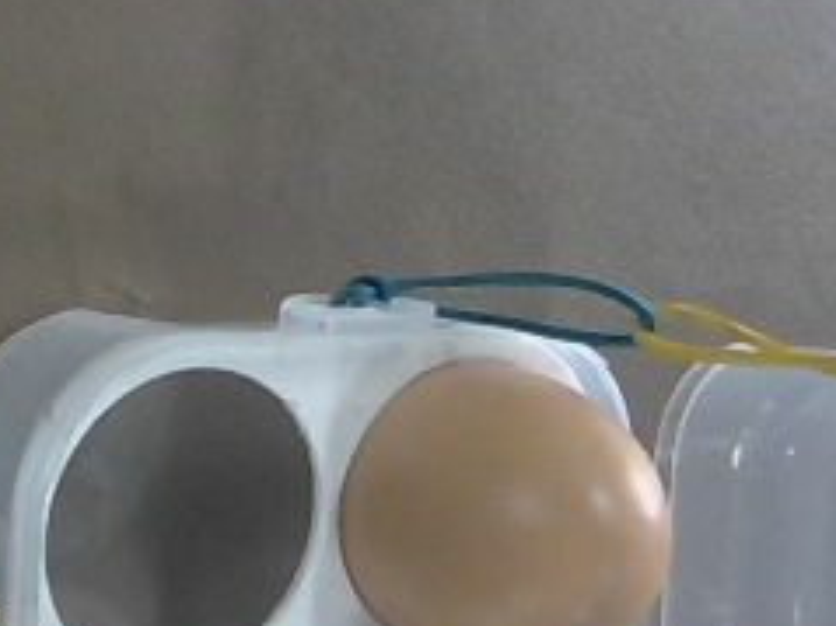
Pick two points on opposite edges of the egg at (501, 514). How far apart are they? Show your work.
True size ≈ 4.5 cm
Edge pixels: (341, 514), (666, 514)
Size in the image = 666 - 341 = 325 px
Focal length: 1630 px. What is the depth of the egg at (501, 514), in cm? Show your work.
Depth = focal length · true size / size in the image = 1630 · 4.5 / 325 = 22.6 cm
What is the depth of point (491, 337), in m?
0.239
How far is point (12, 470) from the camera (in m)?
0.208
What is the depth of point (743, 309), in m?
0.317
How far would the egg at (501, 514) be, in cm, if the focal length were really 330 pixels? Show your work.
Depth = focal length · true size / size in the image = 330 · 4.5 / 325 = 4.6 cm
